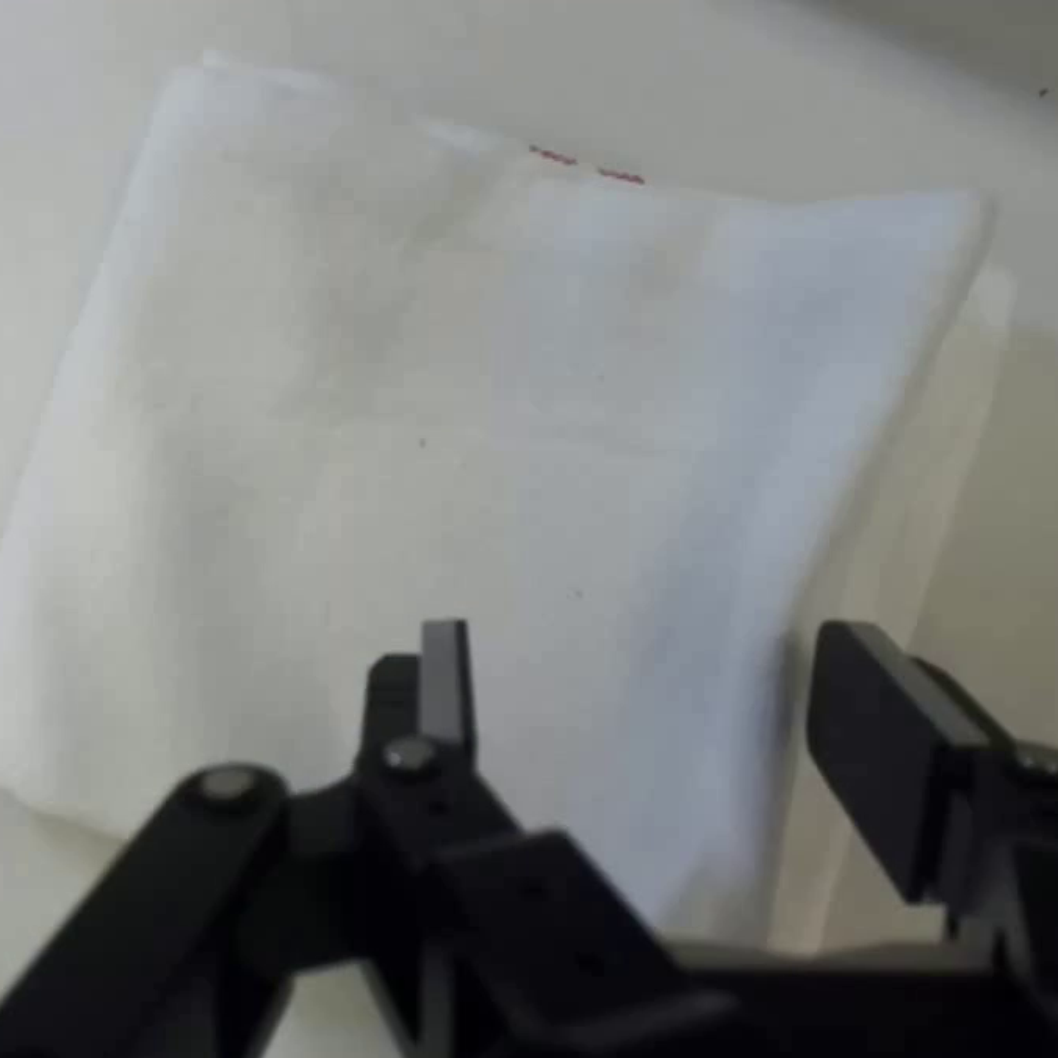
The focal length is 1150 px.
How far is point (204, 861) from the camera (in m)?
0.107
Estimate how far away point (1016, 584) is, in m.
0.212
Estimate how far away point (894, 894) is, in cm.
21.2
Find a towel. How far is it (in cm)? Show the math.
Position in the image: (431, 454)
Edge pixels: (40, 424), (816, 568)
Span in the image = √((816 - 40)² + (568 - 424)²) = 789 px
Real span ≈ 14.7 cm
Distance = focal length · real span / span in the image = 1150 · 14.7 / 789 = 21.4 cm
